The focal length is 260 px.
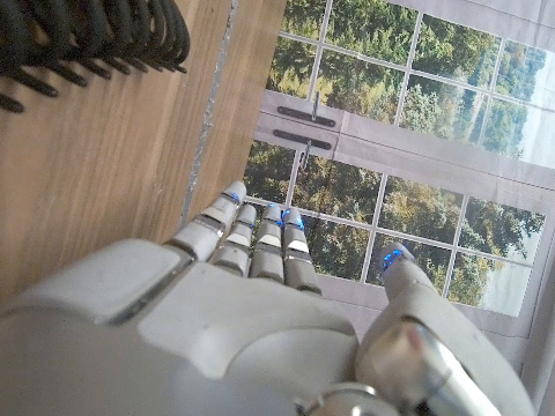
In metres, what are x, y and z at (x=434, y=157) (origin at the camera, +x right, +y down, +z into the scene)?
(0.350, -0.104, 0.535)

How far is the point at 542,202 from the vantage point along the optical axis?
0.516 m

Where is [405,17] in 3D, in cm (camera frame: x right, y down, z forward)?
(27.7, -37.9, 53.6)

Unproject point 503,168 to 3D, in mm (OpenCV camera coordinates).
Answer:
(514, -84, 523)

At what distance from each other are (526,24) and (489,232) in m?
0.434

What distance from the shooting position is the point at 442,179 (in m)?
0.535

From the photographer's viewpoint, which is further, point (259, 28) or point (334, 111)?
point (334, 111)

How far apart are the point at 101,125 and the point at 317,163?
0.436 meters

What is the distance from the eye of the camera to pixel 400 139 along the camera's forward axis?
540 mm

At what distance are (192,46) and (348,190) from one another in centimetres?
39.8

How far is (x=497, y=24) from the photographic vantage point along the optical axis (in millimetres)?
517

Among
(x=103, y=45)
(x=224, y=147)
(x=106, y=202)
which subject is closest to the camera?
(x=103, y=45)

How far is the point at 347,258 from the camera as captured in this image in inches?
21.66

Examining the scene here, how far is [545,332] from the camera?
51.8 cm

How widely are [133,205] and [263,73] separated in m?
0.381

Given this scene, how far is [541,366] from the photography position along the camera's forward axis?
51.7cm

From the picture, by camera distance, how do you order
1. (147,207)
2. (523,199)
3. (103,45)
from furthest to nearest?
(523,199)
(147,207)
(103,45)

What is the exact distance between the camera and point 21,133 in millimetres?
120

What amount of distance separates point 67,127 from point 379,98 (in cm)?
54.8

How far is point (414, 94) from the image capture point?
53.6cm

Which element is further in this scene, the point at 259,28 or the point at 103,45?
the point at 259,28

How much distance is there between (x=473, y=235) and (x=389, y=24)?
0.470 meters
